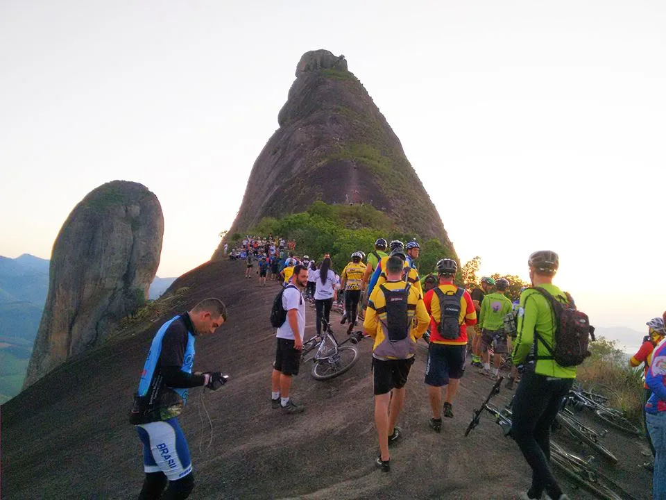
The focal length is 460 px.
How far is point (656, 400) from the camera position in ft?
14.6

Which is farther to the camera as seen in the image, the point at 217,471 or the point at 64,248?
the point at 64,248

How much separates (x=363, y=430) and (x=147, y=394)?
326cm

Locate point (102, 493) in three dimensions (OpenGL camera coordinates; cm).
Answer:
(-306, -322, -616)

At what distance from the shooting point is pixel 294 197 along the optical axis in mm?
47469

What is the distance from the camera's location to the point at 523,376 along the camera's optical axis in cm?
404

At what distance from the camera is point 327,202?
42.8 metres

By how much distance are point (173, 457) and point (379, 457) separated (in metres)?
2.29

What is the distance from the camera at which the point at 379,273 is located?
5.58 metres

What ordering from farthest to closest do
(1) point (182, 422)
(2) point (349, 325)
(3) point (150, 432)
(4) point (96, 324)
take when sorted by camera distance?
(4) point (96, 324) > (2) point (349, 325) > (1) point (182, 422) > (3) point (150, 432)

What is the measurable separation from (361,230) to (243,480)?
80.0 feet

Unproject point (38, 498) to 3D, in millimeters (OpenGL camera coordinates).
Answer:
(-4274, -3610, -6738)

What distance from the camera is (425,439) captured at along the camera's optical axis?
5637 millimetres

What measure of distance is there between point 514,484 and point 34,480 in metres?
7.66

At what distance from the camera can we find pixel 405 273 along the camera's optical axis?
5.86 m

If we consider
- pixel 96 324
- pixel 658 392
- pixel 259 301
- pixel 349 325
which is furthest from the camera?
pixel 96 324

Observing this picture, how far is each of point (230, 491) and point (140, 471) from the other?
2281 mm

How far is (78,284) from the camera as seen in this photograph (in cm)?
2555

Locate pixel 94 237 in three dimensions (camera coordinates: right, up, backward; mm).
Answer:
(-13514, 728, -26328)

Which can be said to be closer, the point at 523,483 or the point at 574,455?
the point at 523,483

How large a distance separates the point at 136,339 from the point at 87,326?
613 cm

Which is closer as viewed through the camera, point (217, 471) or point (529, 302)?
point (529, 302)

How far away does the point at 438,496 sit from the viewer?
15.1ft
